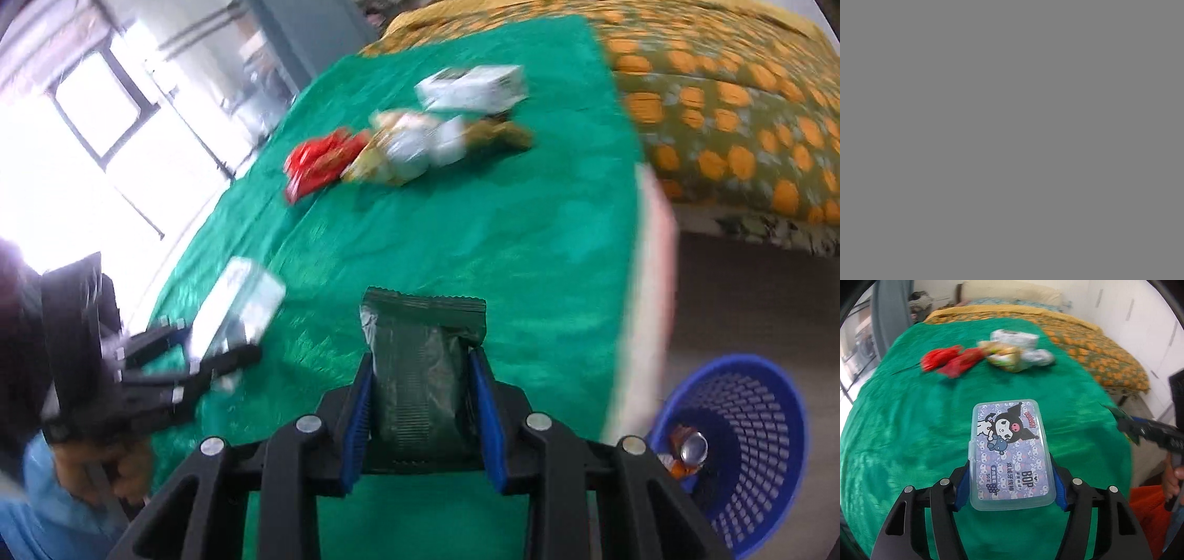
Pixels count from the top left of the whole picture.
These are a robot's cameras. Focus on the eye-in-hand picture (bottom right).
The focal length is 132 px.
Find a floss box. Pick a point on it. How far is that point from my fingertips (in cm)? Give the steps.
Where the fingertips would meet: pixel (1011, 458), depth ~ 13.1 cm
Floss box: pixel (1009, 452), depth ~ 9.3 cm
Forward = object depth - fingertip depth = 9.3 - 13.1 = -3.8 cm
Right of the fingertips ~ -0.1 cm
Down from the fingertips ~ -1.5 cm
Distance = sqrt(forward**2 + right**2 + down**2) = sqrt((-3.8)**2 + (-0.1)**2 + (-1.5)**2) = 4.1 cm
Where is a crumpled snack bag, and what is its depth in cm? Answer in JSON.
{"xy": [1009, 357], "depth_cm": 19.9}
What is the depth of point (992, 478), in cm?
8.3
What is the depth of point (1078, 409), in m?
0.197
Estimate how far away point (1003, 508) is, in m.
0.076
